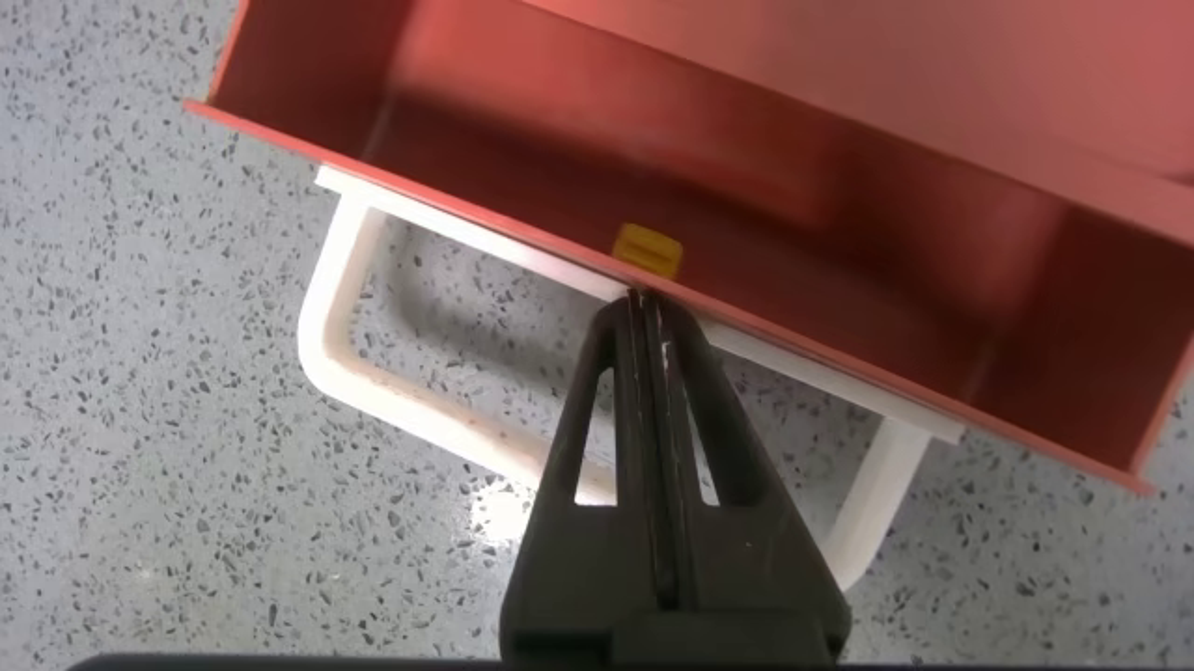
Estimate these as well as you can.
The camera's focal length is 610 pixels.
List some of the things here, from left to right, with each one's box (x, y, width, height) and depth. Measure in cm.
1. red drawer: [188, 0, 1006, 490], 14.3 cm
2. yellow block: [612, 224, 71, 56], 14.1 cm

